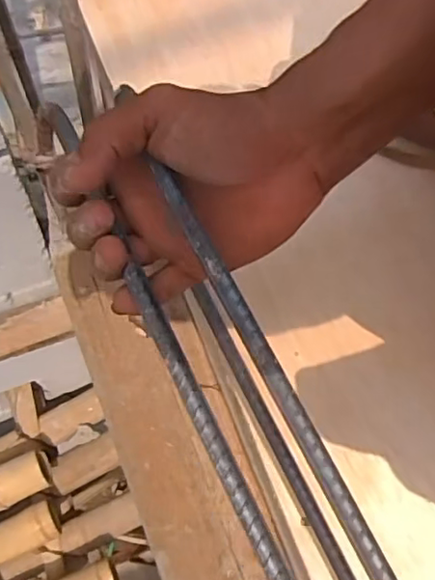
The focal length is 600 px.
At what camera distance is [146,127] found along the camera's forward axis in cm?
25.7

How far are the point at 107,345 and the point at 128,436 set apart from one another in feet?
0.25

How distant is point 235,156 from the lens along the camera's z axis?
10.41 inches

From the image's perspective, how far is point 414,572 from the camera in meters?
0.40

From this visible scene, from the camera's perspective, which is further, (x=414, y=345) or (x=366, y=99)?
(x=414, y=345)

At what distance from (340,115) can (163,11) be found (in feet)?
0.94

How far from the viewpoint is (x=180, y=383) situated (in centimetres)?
26.6

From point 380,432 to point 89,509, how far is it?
2.255 ft

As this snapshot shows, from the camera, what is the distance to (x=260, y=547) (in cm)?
24.5

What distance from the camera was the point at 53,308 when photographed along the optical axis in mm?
527

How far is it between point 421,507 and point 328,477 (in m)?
0.20

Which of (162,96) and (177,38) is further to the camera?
(177,38)

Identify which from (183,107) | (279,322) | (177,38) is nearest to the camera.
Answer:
(183,107)

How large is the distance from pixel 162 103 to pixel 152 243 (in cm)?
7.1

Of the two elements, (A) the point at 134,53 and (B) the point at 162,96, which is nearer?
(B) the point at 162,96

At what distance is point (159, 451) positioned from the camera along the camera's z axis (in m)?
0.46

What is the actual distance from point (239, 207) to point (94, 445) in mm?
785

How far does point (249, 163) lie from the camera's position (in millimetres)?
267

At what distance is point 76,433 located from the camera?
96.6 cm

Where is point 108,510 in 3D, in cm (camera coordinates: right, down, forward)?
(-18.1, 36.7, 96.8)

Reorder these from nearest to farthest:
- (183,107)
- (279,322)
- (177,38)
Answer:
(183,107)
(279,322)
(177,38)

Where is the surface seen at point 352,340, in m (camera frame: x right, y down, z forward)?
(0.095, 0.036, 0.436)

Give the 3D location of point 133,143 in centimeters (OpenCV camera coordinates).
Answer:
(-3.6, -6.1, 25.8)
